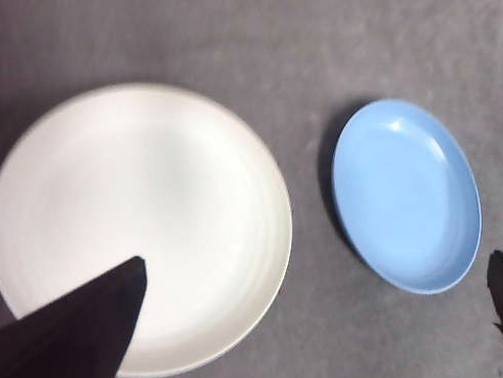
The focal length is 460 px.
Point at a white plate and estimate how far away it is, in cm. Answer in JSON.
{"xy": [138, 226], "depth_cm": 34.2}
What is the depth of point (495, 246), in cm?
56.2
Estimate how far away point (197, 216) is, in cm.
36.6
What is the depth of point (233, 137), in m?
0.395
